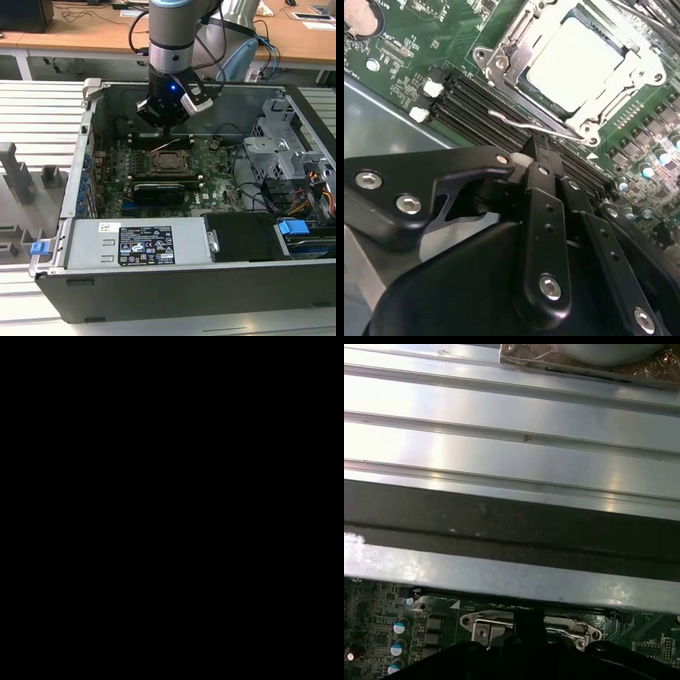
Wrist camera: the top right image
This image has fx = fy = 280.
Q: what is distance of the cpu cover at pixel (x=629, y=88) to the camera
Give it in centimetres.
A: Approx. 16.7 cm
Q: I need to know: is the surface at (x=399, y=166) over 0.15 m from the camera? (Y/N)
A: N
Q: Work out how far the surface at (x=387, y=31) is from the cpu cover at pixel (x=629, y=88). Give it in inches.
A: Approx. 5.9 in
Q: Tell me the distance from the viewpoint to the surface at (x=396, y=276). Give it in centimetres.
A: Approx. 6.4 cm
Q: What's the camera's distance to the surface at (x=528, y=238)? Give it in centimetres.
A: Approx. 7.5 cm
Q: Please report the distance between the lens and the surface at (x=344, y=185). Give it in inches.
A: Approx. 2.6 in
